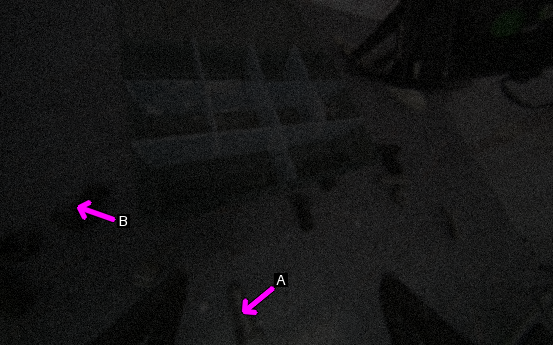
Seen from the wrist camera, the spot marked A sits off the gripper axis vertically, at 11.7 cm down.
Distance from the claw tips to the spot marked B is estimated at 19.8 cm.
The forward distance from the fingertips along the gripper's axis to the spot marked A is 5.3 cm.
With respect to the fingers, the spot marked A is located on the left.
